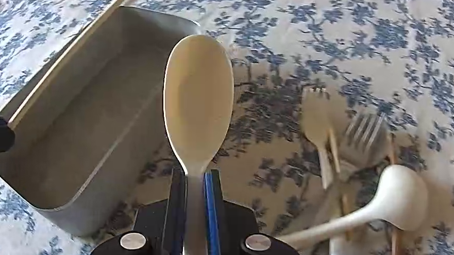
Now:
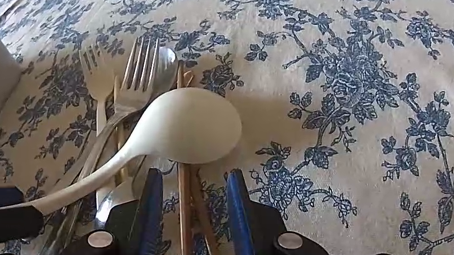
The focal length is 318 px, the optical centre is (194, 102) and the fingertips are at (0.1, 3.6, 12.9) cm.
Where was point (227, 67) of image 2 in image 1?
[416, 148]
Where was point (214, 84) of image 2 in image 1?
[408, 161]
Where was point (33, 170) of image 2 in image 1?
[248, 197]
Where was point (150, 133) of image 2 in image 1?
[388, 204]
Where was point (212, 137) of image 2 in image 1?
[419, 213]
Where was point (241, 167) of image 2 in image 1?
[423, 235]
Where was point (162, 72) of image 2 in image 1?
[377, 141]
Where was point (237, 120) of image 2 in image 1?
[426, 200]
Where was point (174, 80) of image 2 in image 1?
[386, 151]
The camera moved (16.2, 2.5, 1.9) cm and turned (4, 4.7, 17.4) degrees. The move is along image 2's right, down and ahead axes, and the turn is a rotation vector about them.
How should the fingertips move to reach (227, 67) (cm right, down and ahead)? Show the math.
Same point in image 1: (416, 148)
Lens distortion: too large to triangulate
Depth ≈ 22.6 cm
Right of the camera = (x - centre x) · depth / focal length = (227 - 194) · 22.6 / 318 = 2.3 cm
Down from the camera = (y - centre y) · depth / focal length = (67 - 102) · 22.6 / 318 = -2.5 cm
Offset = (right, down, depth) - fingertips = (2.3, -2.5, 22.6) - (0.1, 3.6, 12.9) = (2.2, -6.1, 9.7) cm
Is that point where the fingertips would close? no
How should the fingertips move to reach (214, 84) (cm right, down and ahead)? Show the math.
Same point in image 1: (408, 161)
Lens distortion: too large to triangulate
Depth ≈ 21.9 cm
Right of the camera = (x - centre x) · depth / focal length = (214 - 194) · 21.9 / 318 = 1.4 cm
Down from the camera = (y - centre y) · depth / focal length = (84 - 102) · 21.9 / 318 = -1.2 cm
Offset = (right, down, depth) - fingertips = (1.4, -1.2, 21.9) - (0.1, 3.6, 12.9) = (1.3, -4.8, 9.0) cm
Is that point where the fingertips would close? no
